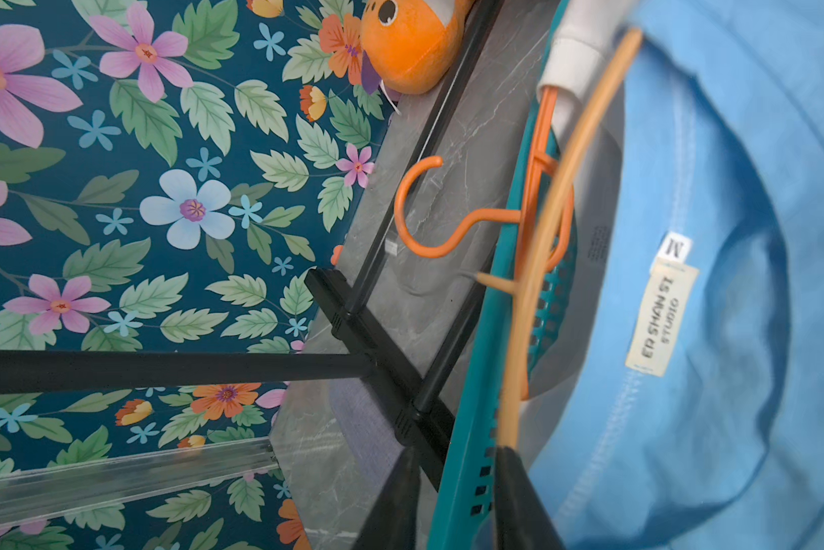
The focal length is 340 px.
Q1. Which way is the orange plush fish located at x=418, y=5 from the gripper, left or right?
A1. Left

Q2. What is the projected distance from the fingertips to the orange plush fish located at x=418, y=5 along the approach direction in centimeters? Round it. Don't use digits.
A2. Thirty-five centimetres

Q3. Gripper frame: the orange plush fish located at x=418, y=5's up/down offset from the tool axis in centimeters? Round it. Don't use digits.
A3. Up sixteen centimetres

